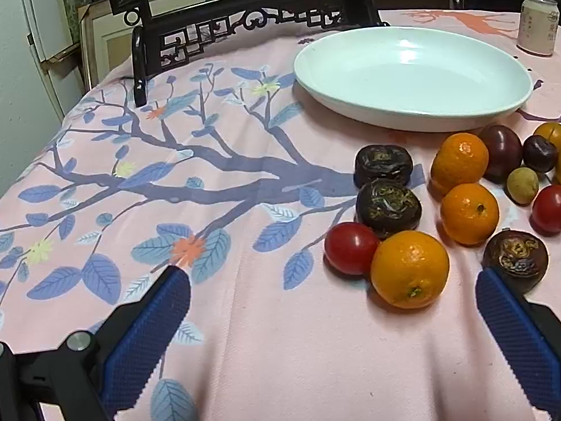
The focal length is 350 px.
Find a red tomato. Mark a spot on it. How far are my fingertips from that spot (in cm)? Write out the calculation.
Where the fingertips would meet: pixel (330, 258), depth ≈ 13.1 cm
Red tomato: pixel (352, 244), depth ≈ 18.5 cm
Forward = object depth − fingertip depth = 18.5 − 13.1 = 5.4 cm
Right of the fingertips ≈ 1.1 cm
Down from the fingertips ≈ 0.7 cm
Total distance = √(forward² + right² + down²) = √(5.4² + 1.1² + 0.7²) = 5.6 cm
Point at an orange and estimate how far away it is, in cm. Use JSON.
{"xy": [409, 272], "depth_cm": 15.7}
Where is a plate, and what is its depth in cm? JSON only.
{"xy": [412, 79], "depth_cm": 38.2}
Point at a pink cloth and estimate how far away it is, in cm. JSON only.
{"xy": [301, 414], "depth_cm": 13.1}
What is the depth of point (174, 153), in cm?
30.4
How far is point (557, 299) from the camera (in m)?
0.163
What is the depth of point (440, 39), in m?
0.437
